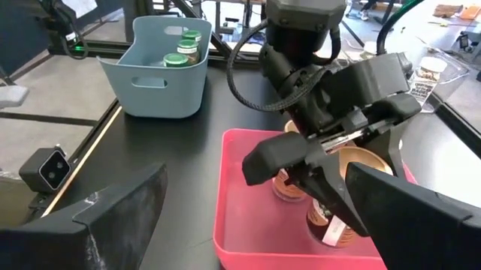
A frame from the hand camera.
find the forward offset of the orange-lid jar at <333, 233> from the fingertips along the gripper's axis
0.107 meters
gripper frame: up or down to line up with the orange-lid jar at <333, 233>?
down
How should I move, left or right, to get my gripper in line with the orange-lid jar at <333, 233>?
right
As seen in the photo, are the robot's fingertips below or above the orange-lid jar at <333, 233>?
above
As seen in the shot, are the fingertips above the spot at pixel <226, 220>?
yes
